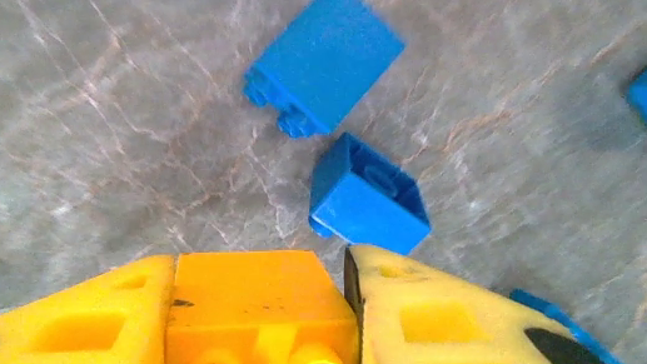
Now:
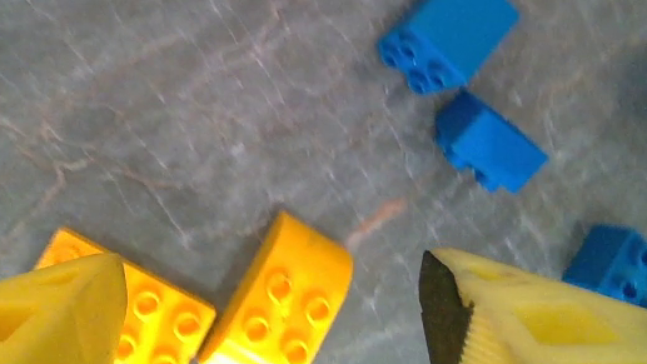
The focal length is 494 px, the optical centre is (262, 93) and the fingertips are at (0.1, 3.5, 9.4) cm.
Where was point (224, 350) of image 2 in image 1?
out of view
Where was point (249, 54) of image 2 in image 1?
[81, 93]
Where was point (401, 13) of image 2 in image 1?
[275, 36]
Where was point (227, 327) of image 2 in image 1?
out of view
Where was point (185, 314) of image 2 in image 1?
out of view
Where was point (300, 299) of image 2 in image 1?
out of view
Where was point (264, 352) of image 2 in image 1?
out of view
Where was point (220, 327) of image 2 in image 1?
out of view
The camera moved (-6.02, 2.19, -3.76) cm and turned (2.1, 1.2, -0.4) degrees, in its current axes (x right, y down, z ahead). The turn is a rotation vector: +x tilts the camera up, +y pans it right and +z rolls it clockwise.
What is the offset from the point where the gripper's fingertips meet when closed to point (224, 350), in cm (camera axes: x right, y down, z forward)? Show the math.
In image 1: out of view, so can't triangulate
Depth by eye ≈ 16.7 cm
Right of the camera = (x - centre x) · depth / focal length = (224 - 262) · 16.7 / 494 = -1.3 cm
Down from the camera = (y - centre y) · depth / focal length = (350 - 93) · 16.7 / 494 = 8.7 cm
Offset = (right, down, depth) - fingertips = (-1.3, 8.7, 16.7) - (0.1, 3.5, 9.4) = (-1.4, 5.2, 7.3) cm
Between the fingers? no
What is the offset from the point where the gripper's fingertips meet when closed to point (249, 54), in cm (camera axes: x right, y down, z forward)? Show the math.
In image 1: (81, 93)
Lens distortion: small
Without the rotation = (81, 93) rotated by (-2.1, -1.2, 0.4) degrees = (69, 110)
Shift in x = 69 - 249 = -180 px
Pixels from centre = 69 - 262 = -193 px
Depth = (focal length · move right - pixels from centre · move ahead) / shift = (494 · (-6.02) - (-193) · (-3.76)) / (-180) = (-2973.88 - 725.68) / (-180) = -3699.56 / (-180) = 20.6 cm
Right of the camera = (x - centre x) · depth / focal length = (249 - 262) · 20.6 / 494 = -0.5 cm
Down from the camera = (y - centre y) · depth / focal length = (54 - 93) · 20.6 / 494 = -1.6 cm
Offset = (right, down, depth) - fingertips = (-0.5, -1.6, 20.6) - (0.1, 3.5, 9.4) = (-0.6, -5.1, 11.2) cm
Between the fingers? no
